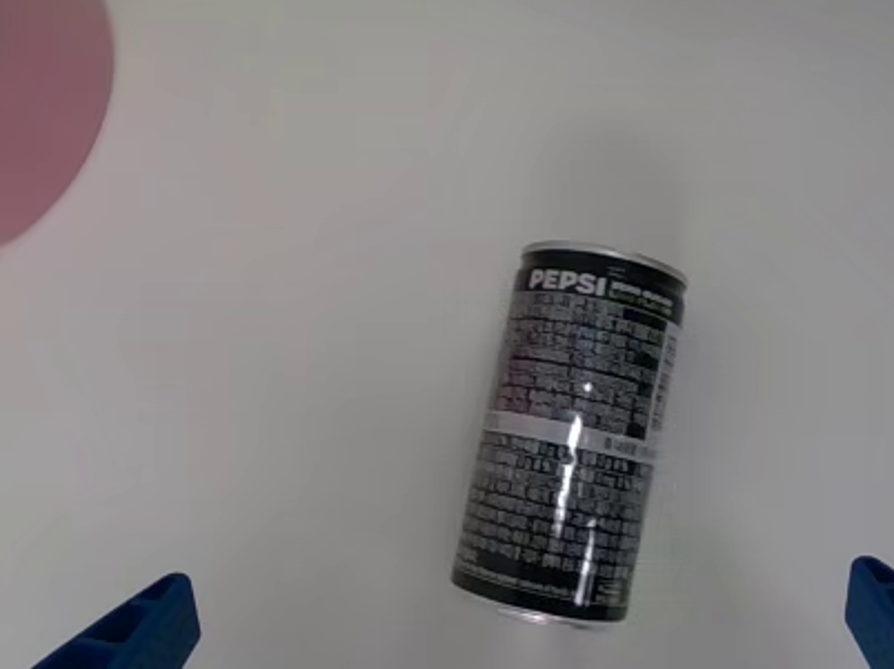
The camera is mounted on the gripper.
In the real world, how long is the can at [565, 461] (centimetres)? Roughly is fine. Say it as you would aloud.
Ten centimetres.
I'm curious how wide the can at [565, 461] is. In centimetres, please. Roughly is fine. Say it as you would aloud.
Five centimetres.
